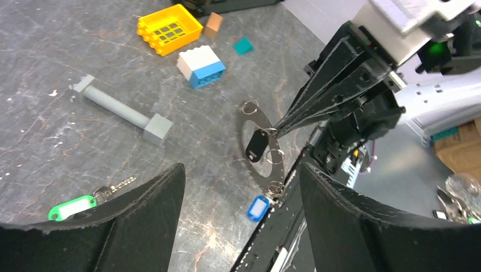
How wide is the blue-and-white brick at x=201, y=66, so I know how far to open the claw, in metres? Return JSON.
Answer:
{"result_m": 0.072}
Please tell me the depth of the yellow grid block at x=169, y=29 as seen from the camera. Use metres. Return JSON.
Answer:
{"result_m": 0.471}
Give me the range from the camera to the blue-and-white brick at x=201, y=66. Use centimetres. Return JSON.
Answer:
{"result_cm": 43.0}
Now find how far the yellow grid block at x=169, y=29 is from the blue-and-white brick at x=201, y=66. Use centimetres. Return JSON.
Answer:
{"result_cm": 11.6}
